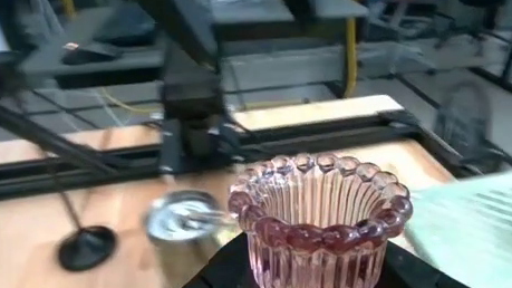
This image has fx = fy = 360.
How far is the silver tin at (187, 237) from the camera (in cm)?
34.4
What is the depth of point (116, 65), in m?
0.794
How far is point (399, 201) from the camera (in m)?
0.079
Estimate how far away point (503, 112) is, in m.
2.511
